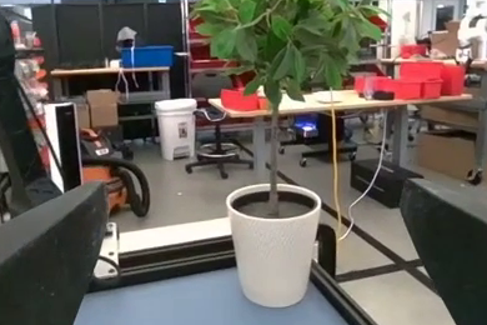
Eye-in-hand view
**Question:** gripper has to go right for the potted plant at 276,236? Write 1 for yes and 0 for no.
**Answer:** 1

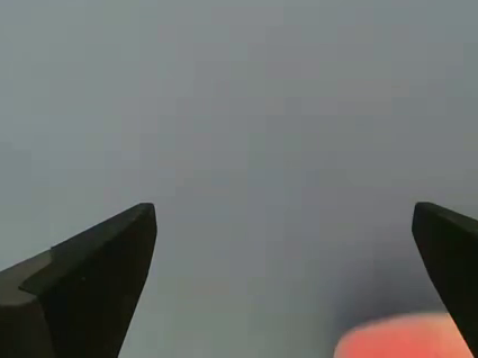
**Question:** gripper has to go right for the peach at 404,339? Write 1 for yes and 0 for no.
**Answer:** 1

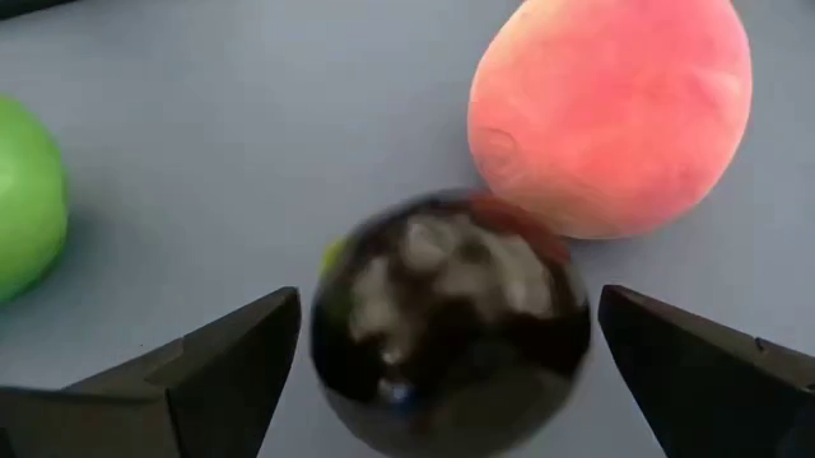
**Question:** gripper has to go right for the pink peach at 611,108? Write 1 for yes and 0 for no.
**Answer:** 1

